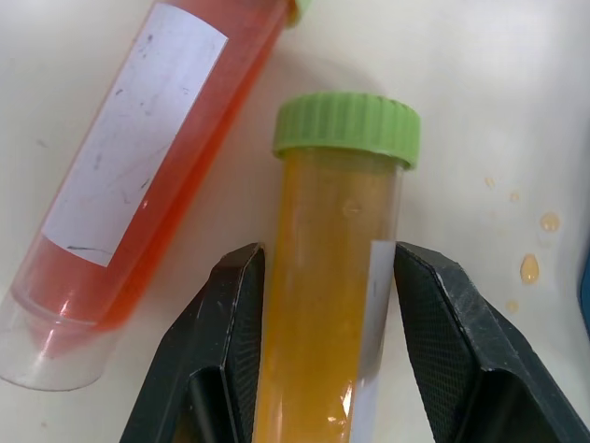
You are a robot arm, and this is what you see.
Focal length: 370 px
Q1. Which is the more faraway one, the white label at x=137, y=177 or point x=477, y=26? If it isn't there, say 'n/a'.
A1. point x=477, y=26

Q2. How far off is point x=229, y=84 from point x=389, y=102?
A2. 3.7 centimeters

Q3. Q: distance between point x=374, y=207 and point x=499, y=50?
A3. 7.0 centimeters

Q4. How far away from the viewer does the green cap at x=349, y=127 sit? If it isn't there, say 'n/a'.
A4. 8.2 centimeters

